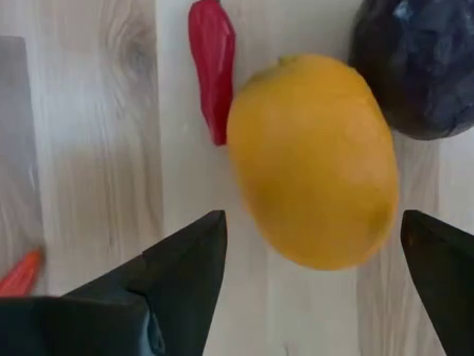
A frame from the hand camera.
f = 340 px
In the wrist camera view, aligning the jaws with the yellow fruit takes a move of 0.2 cm to the left and 2.8 cm up.
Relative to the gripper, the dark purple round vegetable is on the right.
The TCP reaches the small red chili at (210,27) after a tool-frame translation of 3.8 cm to the left, 6.1 cm up and 4.2 cm forward.
